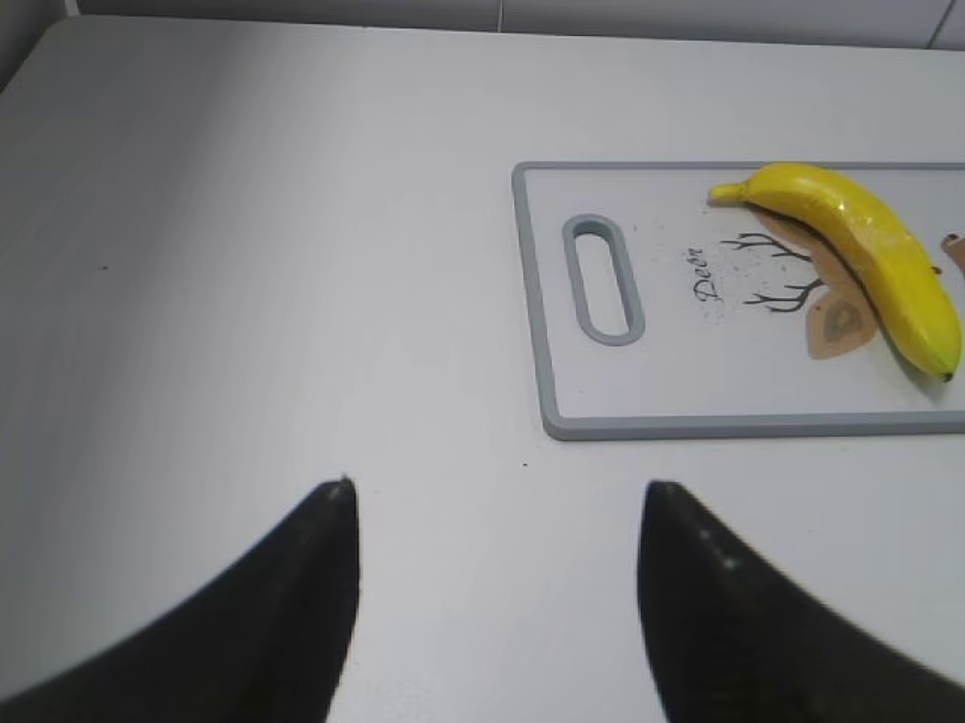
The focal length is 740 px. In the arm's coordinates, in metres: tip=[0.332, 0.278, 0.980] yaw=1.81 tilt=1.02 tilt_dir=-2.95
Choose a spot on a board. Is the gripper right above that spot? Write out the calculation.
Board: pixel (679, 428)
Spot straight below the gripper: below the picture
Offset right in the picture: about 0.118 m
Offset up in the picture: about 0.158 m
Picture right, in the arm's axes = (cos(yaw), sin(yaw)) = (cos(1.81), sin(1.81)) = (-0.237, 0.972)
Picture up, in the arm's axes = (-sin(yaw), cos(yaw)) = (-0.972, -0.237)
Move = offset right * picture right + offset up * picture up = 0.118 * (-0.237, 0.972) + 0.158 * (-0.972, -0.237) = (-0.182, 0.077) m
New position = tip + move = (0.332, 0.278) + (-0.182, 0.077) = (0.150, 0.355) m
Length of the move = sqrt((-0.182)^2 + 0.077^2) = 0.198 m
Lined up (within 0.02 m)? 0.198 >= 0.02, so no
